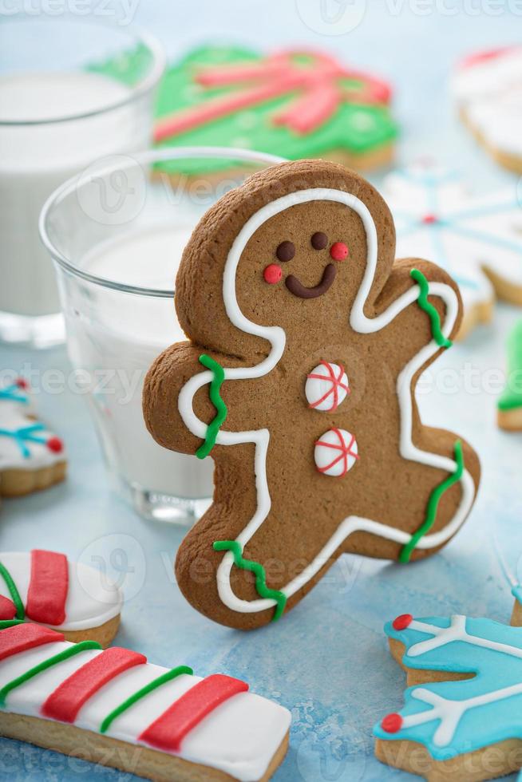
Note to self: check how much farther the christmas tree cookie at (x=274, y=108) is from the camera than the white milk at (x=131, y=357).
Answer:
7.3 inches
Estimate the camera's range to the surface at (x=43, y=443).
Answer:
17.5 inches
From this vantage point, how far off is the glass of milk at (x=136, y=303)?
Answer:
15.8 inches
